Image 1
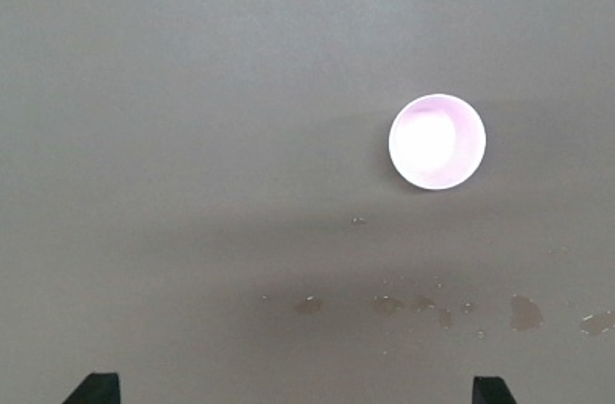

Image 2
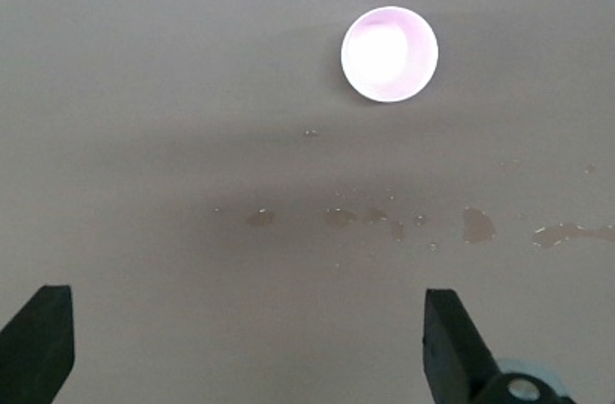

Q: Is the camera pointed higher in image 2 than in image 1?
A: no
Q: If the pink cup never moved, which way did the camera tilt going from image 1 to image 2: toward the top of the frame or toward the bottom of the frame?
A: toward the bottom of the frame
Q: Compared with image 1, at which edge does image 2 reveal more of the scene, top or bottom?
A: bottom
